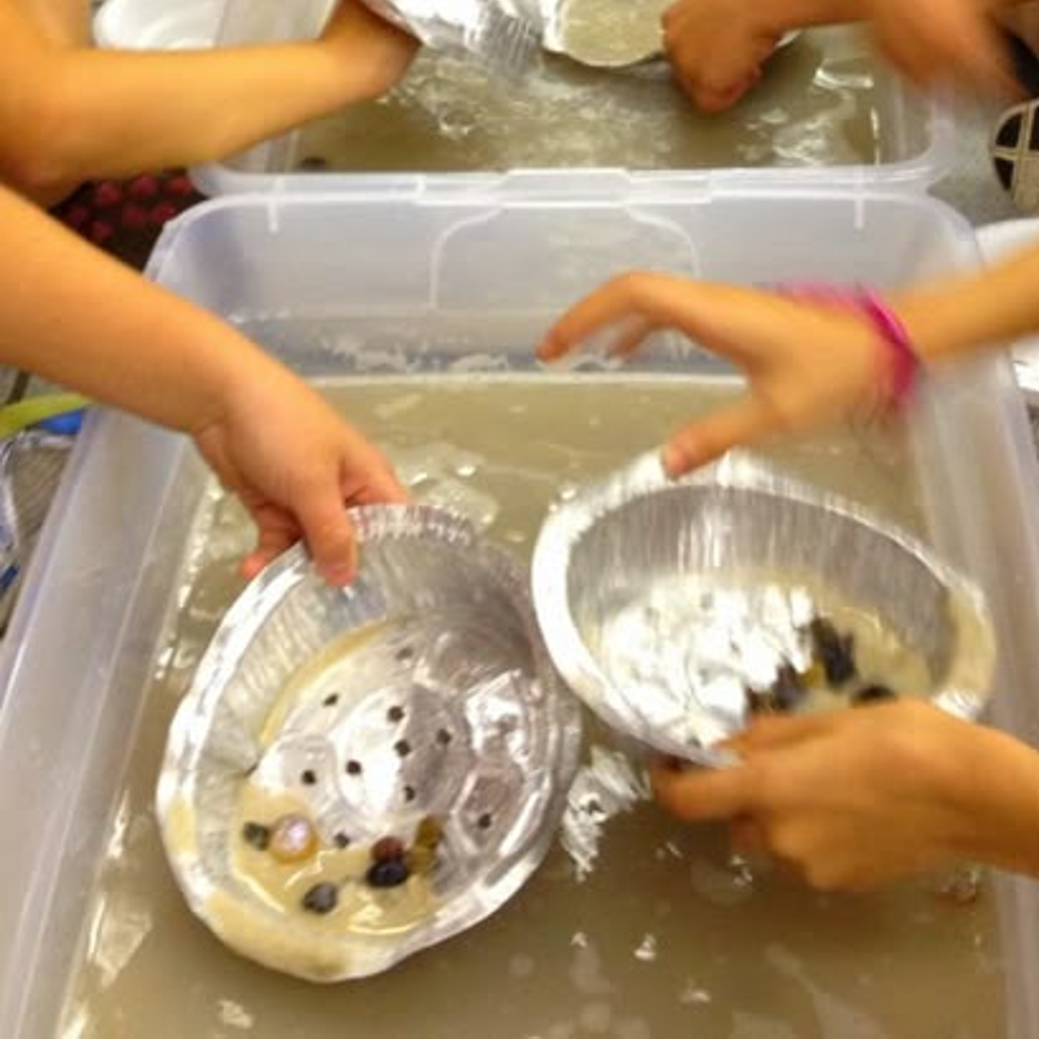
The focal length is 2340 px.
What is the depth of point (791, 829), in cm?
86.2
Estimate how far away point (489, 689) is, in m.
1.00
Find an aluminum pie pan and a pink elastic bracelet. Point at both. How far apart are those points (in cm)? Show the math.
Aluminum pie pan: pixel (367, 750), depth: about 99.3 cm
Pink elastic bracelet: pixel (880, 323), depth: about 90.4 cm
Difference in the image plane: about 27.2 cm
Depth difference = 99.3 - 90.4 = 8.9 cm
Straight-line distance = sqrt(difference in the image plane^2 + depth difference^2) = sqrt(27.2^2 + 8.9^2) = 28.6 cm
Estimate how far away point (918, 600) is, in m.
0.99
